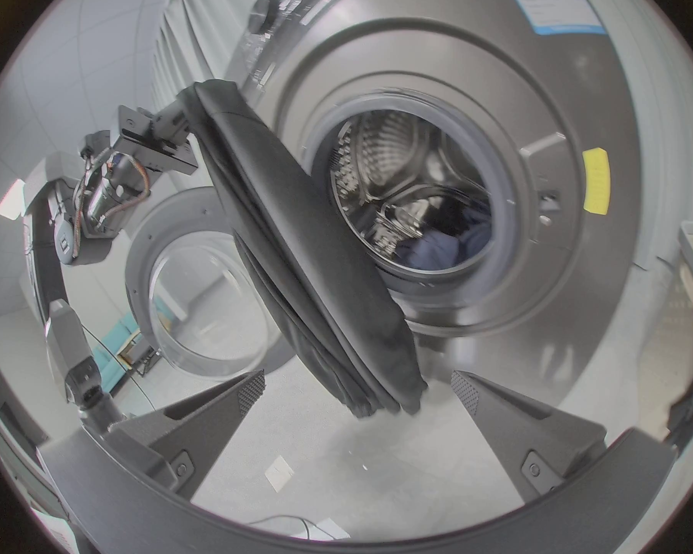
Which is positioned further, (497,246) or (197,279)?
(197,279)

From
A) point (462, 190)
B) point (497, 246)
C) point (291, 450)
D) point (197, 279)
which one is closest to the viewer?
point (497, 246)

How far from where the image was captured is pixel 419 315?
0.352 metres

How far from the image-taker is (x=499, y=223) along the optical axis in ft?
0.545

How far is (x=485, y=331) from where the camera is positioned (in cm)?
26.4

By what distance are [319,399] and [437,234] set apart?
630 millimetres

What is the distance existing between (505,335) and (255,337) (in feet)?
1.625

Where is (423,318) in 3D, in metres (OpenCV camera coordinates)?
(0.142, 0.078, 0.352)

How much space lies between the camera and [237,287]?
38.4cm

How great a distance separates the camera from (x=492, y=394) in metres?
0.062

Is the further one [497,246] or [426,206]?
[426,206]

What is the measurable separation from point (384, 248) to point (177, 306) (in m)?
0.544

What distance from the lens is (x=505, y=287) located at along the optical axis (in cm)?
20.5

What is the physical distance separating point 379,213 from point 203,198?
49.0 cm

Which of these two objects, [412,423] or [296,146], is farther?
[412,423]

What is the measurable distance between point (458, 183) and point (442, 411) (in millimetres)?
564

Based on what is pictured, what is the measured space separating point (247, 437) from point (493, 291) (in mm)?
884

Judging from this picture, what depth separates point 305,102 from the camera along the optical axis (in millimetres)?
207

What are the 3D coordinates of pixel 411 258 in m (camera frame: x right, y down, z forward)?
(0.156, -0.044, 0.461)

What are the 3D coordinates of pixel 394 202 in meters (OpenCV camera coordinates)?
(0.147, -0.227, 0.575)

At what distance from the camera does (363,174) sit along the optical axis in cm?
56.1

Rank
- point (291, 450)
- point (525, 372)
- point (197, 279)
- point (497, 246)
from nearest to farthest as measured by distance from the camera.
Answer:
point (497, 246) < point (525, 372) < point (197, 279) < point (291, 450)

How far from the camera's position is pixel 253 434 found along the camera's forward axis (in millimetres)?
580
